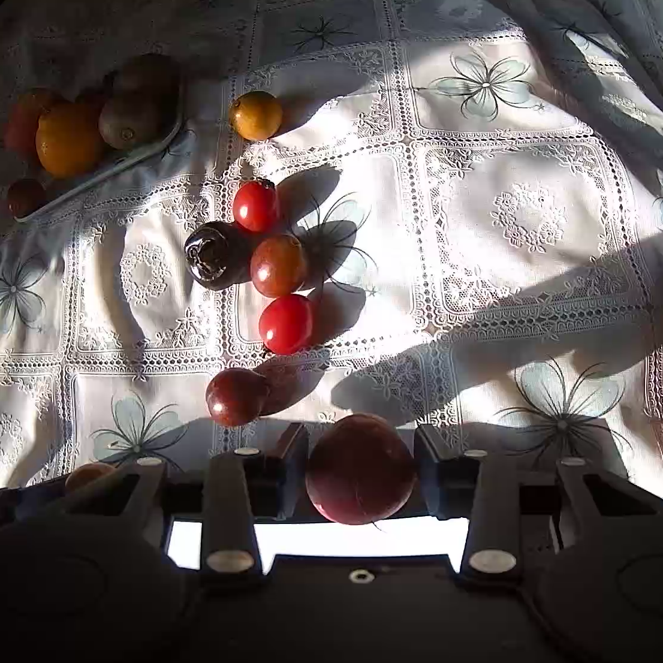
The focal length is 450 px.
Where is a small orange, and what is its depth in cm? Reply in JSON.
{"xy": [68, 135], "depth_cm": 28.1}
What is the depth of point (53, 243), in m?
0.30
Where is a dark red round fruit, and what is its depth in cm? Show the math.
Location: (361, 473)
Edges: (312, 503), (403, 442)
Size in pixels = sqrt((403 - 312)^2 + (503 - 442)^2) = 110 px
Actual size ≈ 3.4 cm
Depth = focal length * actual size / size in pixels = 450 * 3.4 / 110 = 13.9 cm
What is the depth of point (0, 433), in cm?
26.4
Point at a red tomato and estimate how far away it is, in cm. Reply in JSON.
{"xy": [255, 202], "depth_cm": 26.4}
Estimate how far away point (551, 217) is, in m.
0.25
